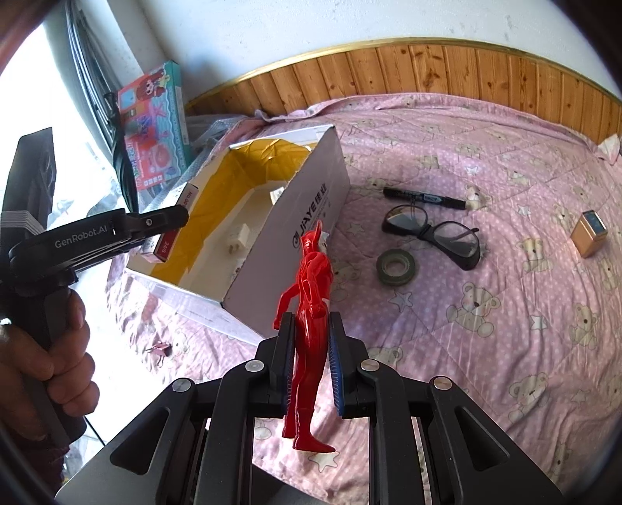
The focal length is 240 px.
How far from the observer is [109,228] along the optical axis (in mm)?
95

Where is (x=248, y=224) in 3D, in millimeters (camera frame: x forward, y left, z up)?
(430, 109, 61)

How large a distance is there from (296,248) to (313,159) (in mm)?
112

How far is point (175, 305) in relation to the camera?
30.5cm

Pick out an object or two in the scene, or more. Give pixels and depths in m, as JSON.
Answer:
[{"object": "quilt", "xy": [486, 350], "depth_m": 0.178}]

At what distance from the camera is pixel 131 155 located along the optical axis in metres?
0.70

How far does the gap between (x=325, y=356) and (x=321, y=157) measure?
0.830ft

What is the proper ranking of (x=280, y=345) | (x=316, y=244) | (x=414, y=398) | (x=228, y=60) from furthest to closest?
(x=228, y=60) → (x=316, y=244) → (x=280, y=345) → (x=414, y=398)

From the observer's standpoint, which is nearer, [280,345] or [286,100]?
[280,345]

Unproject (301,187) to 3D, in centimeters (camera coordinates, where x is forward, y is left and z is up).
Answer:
(25.3, 0.7, 7.7)

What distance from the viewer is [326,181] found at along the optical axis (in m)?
0.31

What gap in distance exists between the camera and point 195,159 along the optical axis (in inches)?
28.74

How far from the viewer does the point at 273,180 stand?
459 mm

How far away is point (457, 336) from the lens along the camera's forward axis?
0.658 ft

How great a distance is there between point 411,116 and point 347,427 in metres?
0.67

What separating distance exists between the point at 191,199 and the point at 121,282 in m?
0.49

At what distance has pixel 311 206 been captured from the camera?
0.28 m
